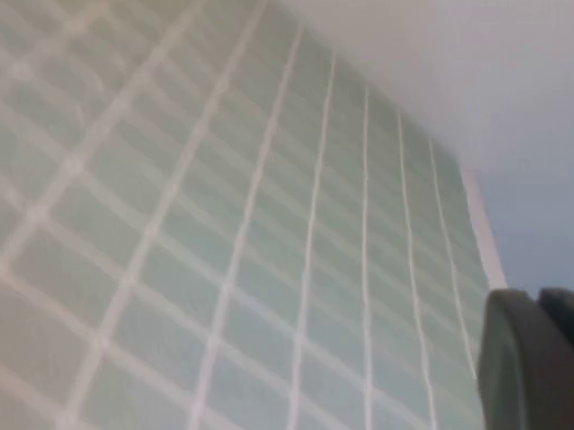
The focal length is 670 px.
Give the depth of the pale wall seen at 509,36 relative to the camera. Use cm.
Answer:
70.1 centimeters
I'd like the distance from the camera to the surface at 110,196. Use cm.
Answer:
33.7 centimeters
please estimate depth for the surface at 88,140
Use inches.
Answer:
13.9 inches
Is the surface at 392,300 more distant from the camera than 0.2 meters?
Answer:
Yep
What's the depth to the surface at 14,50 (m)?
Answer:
0.360 meters
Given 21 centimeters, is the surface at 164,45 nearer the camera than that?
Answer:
Nope
